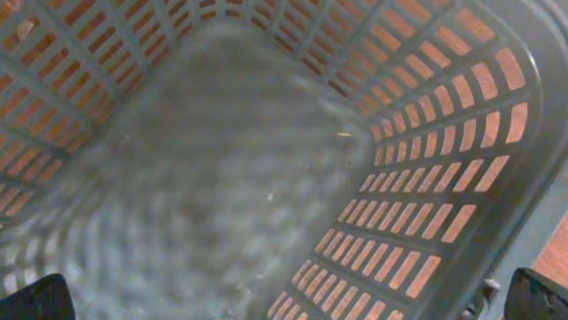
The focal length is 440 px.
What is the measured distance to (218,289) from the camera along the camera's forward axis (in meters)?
0.425

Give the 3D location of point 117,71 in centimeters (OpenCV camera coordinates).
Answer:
(-14.1, -7.5, 37.1)

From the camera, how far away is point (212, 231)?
43.1cm

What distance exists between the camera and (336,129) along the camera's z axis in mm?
459

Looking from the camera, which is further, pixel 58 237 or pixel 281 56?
pixel 281 56

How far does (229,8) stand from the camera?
0.438 meters

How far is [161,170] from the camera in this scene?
431mm

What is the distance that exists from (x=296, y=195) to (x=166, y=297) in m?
0.156

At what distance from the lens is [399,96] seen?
1.239 ft

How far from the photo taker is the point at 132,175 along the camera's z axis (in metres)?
0.426

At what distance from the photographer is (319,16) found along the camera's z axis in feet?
1.187

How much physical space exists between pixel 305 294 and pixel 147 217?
168mm

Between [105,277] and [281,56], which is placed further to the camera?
[281,56]

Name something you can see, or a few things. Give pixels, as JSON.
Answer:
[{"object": "grey basket", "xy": [536, 99]}]

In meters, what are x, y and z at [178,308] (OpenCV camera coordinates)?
(-0.098, 0.138, 0.418)

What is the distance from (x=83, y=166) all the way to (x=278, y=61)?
217 mm

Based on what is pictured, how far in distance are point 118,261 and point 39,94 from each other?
17.8cm
